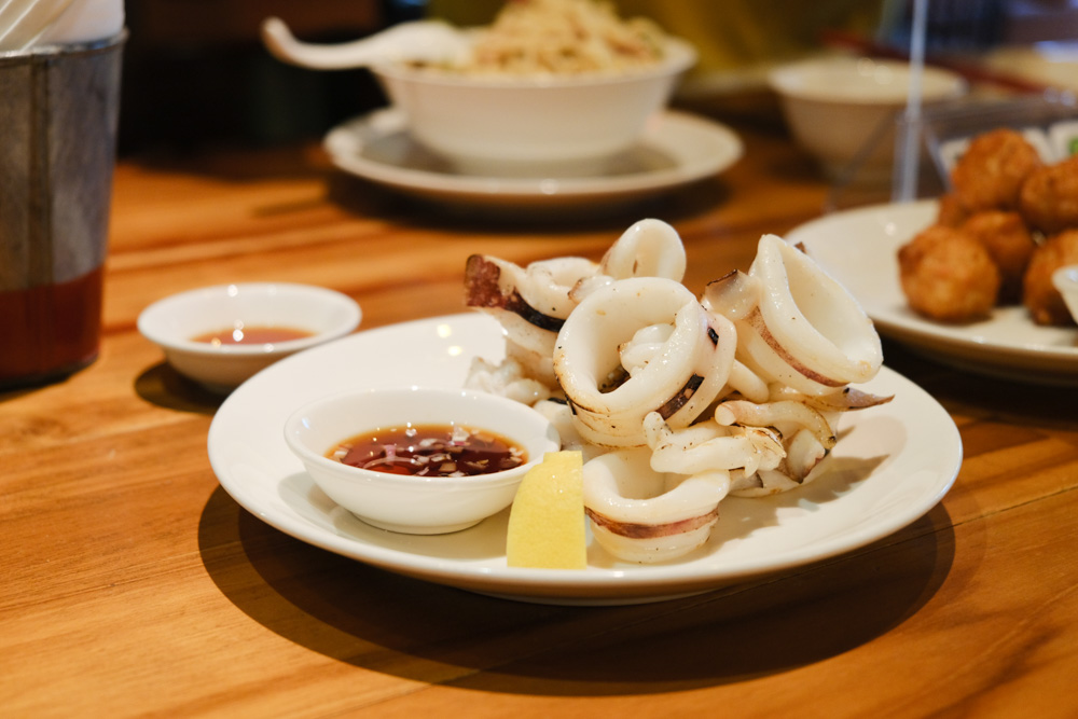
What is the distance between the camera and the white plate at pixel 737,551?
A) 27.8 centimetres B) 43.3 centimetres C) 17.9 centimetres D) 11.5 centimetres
B)
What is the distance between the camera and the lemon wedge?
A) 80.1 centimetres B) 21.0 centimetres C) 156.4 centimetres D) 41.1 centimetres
D)
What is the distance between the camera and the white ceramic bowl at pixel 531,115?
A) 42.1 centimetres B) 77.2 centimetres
B)
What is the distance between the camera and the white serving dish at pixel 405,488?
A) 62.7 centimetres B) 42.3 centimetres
B)
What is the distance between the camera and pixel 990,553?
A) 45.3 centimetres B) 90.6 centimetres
A)
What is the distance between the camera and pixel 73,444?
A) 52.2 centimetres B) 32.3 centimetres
A)
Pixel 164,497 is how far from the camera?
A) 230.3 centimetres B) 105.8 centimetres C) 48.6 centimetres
C)
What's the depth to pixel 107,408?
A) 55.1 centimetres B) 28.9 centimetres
A)
